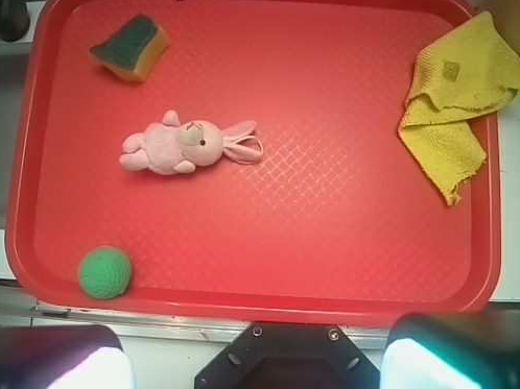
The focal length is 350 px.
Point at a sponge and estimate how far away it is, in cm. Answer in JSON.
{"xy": [128, 48], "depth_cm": 28.3}
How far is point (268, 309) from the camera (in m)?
0.276
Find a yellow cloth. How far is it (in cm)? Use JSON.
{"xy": [456, 98], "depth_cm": 29.0}
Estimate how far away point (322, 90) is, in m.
0.303
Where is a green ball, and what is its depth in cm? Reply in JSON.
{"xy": [104, 272], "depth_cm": 25.9}
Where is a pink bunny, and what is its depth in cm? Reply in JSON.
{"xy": [187, 146], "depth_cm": 26.5}
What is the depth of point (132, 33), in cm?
28.3
